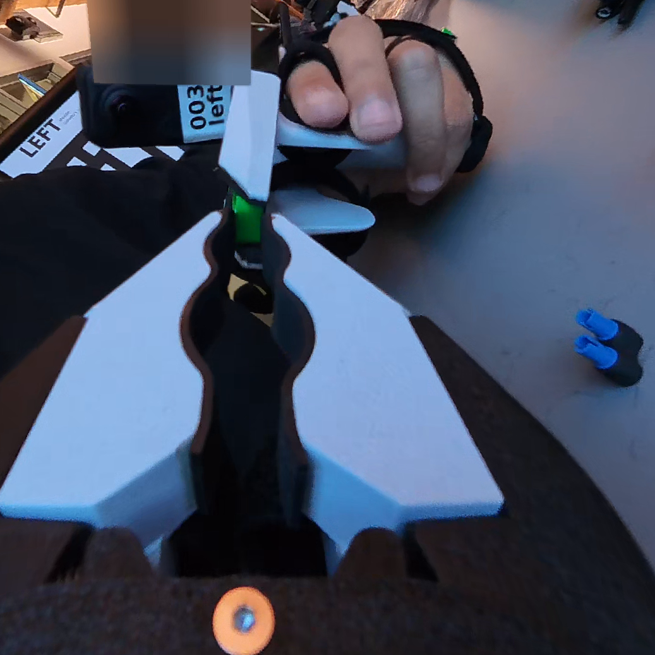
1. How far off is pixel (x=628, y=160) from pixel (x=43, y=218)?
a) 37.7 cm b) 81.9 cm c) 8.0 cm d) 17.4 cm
a
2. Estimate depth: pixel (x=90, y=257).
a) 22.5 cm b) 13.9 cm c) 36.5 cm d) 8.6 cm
c
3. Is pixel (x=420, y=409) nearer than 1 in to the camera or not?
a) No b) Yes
a
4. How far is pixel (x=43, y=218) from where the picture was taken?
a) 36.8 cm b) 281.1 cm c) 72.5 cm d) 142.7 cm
a
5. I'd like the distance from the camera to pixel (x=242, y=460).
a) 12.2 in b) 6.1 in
a
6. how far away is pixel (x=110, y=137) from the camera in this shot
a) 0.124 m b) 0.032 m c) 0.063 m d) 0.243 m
d
